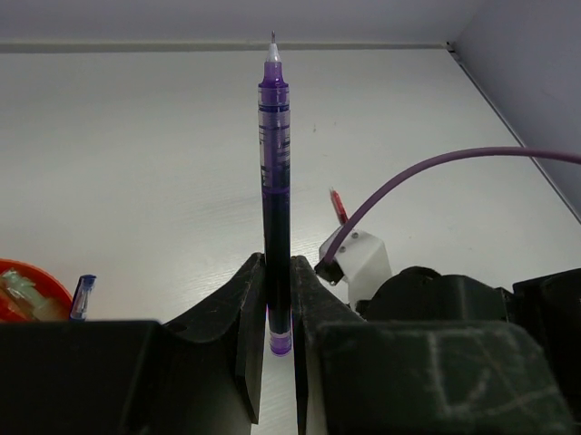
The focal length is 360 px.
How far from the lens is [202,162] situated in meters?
0.487

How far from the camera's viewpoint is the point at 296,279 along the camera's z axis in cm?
11.1

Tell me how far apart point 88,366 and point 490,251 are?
630 mm

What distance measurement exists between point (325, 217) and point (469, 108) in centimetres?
47.2

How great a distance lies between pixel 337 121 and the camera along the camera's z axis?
0.605 metres

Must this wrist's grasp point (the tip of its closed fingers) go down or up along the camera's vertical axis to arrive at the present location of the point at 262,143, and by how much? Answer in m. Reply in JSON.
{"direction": "up", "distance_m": 0.041}

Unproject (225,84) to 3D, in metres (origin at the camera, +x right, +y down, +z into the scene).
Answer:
(-0.109, -0.224, 0.574)

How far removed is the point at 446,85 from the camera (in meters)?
0.761

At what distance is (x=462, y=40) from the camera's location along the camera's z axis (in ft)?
2.848

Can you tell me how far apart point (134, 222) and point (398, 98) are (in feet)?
1.751

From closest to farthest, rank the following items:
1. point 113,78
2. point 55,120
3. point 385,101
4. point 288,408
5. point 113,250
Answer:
point 288,408, point 113,250, point 55,120, point 113,78, point 385,101

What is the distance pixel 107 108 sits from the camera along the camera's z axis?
48.6 centimetres

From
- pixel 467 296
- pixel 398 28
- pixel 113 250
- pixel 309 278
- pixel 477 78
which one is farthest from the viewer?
pixel 477 78

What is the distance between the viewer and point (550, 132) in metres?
0.736

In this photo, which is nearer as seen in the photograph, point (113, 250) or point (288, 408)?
point (288, 408)

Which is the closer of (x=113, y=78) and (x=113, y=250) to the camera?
(x=113, y=250)

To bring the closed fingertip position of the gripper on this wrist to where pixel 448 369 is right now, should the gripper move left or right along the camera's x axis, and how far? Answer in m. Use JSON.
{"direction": "right", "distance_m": 0.019}

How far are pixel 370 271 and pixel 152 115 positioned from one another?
38.7 cm

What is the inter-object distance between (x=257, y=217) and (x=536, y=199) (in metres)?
0.543

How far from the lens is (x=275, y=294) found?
0.445 feet

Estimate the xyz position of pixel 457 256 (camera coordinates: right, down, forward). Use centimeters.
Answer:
(24.9, 5.2, 53.8)

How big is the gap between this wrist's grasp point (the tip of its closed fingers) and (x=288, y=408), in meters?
0.285

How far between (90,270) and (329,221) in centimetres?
30.1

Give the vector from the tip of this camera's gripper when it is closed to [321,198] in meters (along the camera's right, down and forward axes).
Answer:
(0.047, -0.052, 0.367)

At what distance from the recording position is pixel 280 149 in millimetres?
110

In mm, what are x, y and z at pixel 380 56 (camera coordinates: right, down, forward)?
(185, -350, 744)
